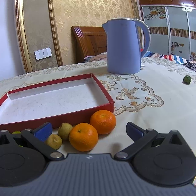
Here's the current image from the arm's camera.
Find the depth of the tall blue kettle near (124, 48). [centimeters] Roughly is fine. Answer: 40 centimeters
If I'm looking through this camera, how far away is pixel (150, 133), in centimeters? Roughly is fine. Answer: 8 centimeters
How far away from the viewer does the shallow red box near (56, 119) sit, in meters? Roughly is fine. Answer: 0.18 meters
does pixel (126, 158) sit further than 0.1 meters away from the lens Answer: no
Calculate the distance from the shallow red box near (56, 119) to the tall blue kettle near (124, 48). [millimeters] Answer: 356 millimeters
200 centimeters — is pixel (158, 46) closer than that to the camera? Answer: no
